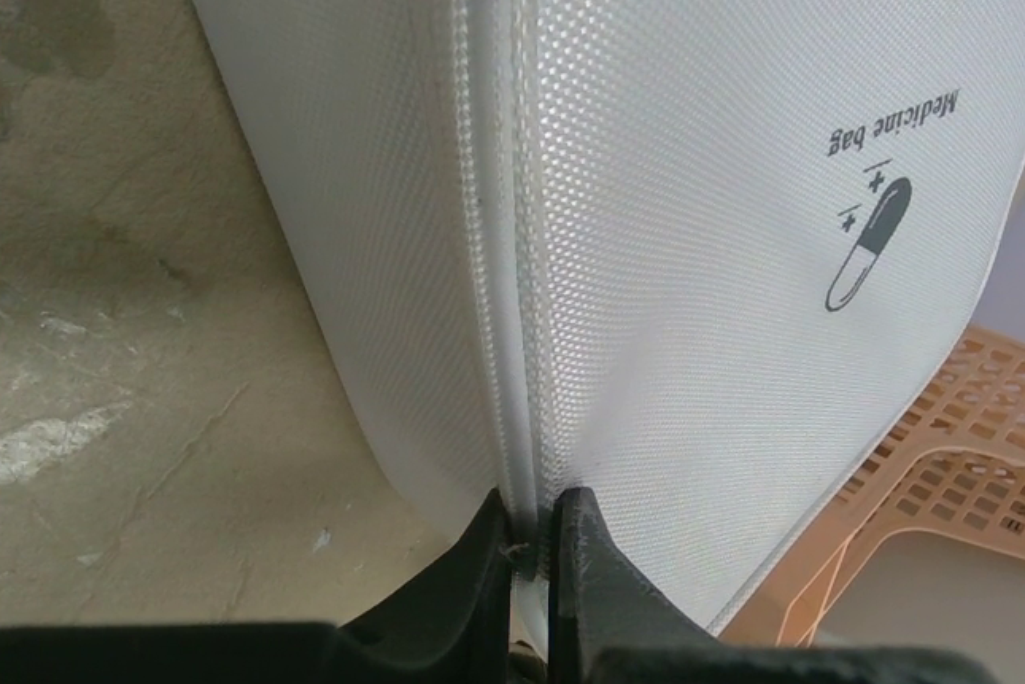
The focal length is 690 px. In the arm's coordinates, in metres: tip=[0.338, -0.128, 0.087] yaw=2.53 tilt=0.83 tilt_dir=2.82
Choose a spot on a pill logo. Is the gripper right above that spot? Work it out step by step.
Pill logo: at (884, 220)
Spot straight below the gripper: (356, 365)
Error right in the picture ~ 0.109 m
Error up in the picture ~ 0.038 m
Picture right, in the arm's axes = (cos(yaw), sin(yaw)) = (cos(2.53), sin(2.53)) = (-0.819, 0.574)
Picture up, in the arm's axes = (-sin(yaw), cos(yaw)) = (-0.574, -0.819)
Move = error right * picture right + error up * picture up = 0.109 * (-0.819, 0.574) + 0.038 * (-0.574, -0.819) = (-0.111, 0.031) m
Goal = tip + move = (0.338, -0.128) + (-0.111, 0.031) = (0.227, -0.097) m
Length of the move = sqrt((-0.111)**2 + 0.031**2) = 0.115 m
Lined up (within 0.02 m)? 0.115 >= 0.02, so no
